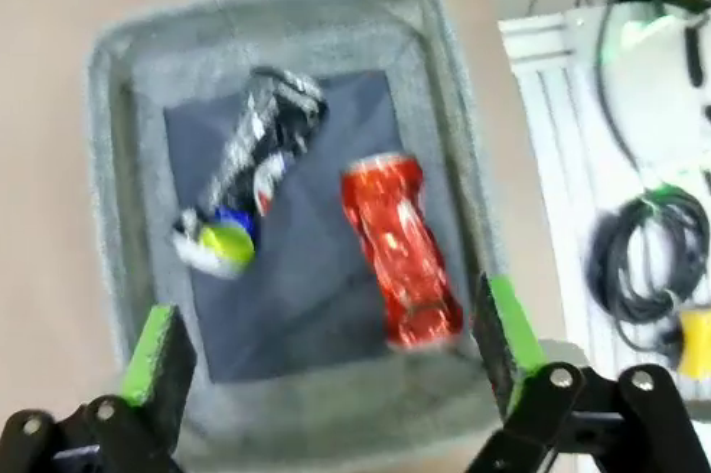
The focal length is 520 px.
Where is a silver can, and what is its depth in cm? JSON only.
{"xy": [257, 152], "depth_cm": 31.6}
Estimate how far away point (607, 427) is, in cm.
8.1
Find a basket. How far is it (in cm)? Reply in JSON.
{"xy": [120, 173], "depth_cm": 30.8}
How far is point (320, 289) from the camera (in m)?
0.350
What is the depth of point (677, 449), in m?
0.064
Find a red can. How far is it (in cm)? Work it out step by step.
Position in the image: (401, 260)
Endpoints: (373, 158), (426, 344)
Apparent size = sqrt((426 - 373)^2 + (344 - 158)^2) = 193 px
Actual size: about 11.8 cm
Depth = focal length * actual size / apparent size = 520 * 11.8 / 193 = 31.8 cm
